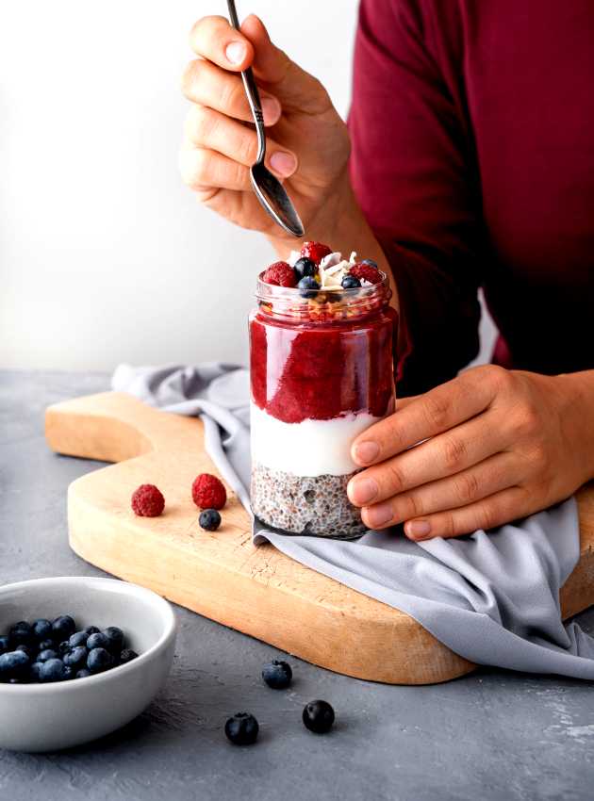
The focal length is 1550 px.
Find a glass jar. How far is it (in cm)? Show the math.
Position in the image: (316, 401)
Endpoints: (297, 533), (331, 292)
Size in the image = √((331 − 297)² + (533 − 292)²) = 243 px
Actual size ≈ 12.8 cm
Distance from the camera = focal length × actual size ÷ size in the image = 1550 × 12.8 ÷ 243 = 81.6 cm
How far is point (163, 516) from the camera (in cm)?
88.1
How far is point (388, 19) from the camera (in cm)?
109.2
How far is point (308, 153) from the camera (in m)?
0.930
